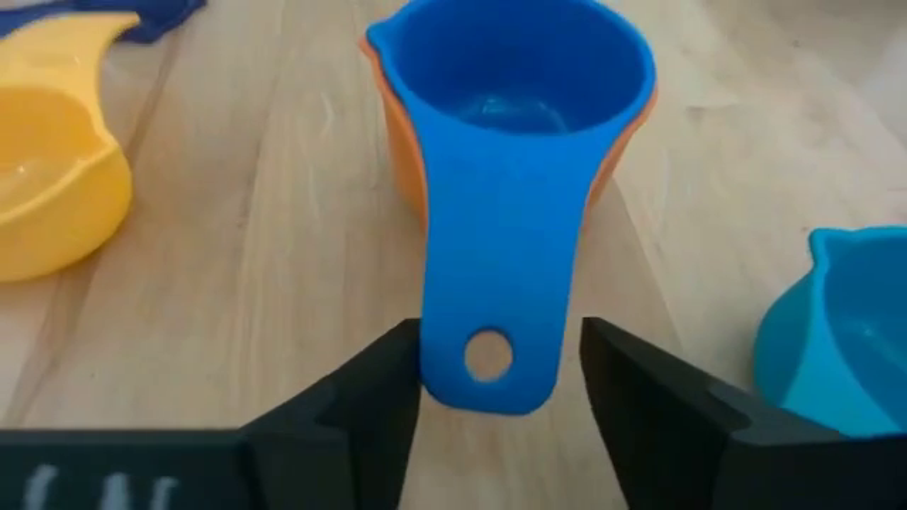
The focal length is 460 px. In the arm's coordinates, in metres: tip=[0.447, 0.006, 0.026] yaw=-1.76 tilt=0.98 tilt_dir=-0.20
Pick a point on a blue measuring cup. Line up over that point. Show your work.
Blue measuring cup: pixel (512, 85)
Going straight down, the gripper lands at: (499, 336)
Error right in the picture: about 0.011 m
Error up in the picture: about 0.103 m
Picture right, in the arm's axes = (cos(yaw), sin(yaw)) = (cos(-1.76), sin(-1.76)) = (-0.188, -0.982)
Picture up, in the arm's axes = (-sin(yaw), cos(yaw)) = (0.982, -0.188)
Move = error right * picture right + error up * picture up = 0.011 * (-0.188, -0.982) + 0.103 * (0.982, -0.188) = (0.099, -0.030) m
Goal = tip + move = (0.447, 0.006) + (0.099, -0.030) = (0.546, -0.024) m
Length of the move = sqrt(0.099^2 + (-0.030)^2) = 0.103 m
Already lined up (within 0.02 m)? 0.103 >= 0.02, so no
